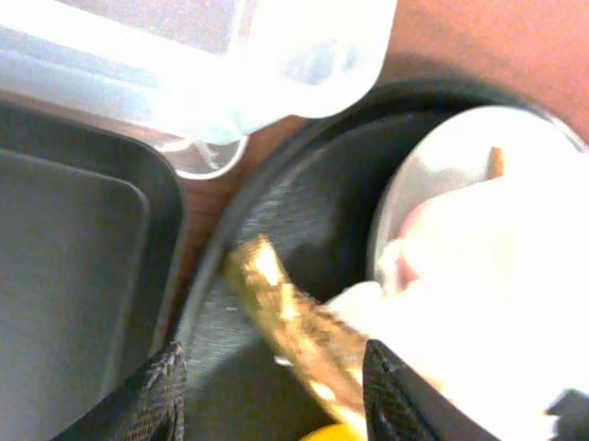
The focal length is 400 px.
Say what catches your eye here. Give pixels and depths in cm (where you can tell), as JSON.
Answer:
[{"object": "pale plate", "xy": [437, 159], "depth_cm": 24.1}, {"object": "crumpled napkin", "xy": [497, 294], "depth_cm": 17.8}, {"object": "small brown wrapper", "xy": [282, 311], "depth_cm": 15.7}, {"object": "clear box", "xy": [250, 49]}]

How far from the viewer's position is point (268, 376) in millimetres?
200

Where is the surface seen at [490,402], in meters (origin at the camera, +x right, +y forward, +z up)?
(0.091, 0.188, -0.085)

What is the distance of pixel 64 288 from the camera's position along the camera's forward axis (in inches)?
6.44

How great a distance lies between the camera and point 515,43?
0.976 ft

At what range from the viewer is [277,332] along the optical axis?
0.520 feet

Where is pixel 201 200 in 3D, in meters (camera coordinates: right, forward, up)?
(-0.045, 0.191, 0.010)

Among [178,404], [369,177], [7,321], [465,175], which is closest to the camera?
[178,404]

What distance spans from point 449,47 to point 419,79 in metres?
0.064

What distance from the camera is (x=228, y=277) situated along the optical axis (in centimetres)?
18.5

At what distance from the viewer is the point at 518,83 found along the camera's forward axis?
296mm

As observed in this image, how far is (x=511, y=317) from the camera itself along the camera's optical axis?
176mm

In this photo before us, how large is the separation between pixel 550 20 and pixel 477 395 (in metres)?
0.294

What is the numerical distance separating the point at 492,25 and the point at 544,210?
0.184 metres

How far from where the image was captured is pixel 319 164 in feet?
0.709

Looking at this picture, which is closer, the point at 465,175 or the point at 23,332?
the point at 23,332

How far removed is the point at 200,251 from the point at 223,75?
0.359ft

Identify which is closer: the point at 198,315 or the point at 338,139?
the point at 198,315
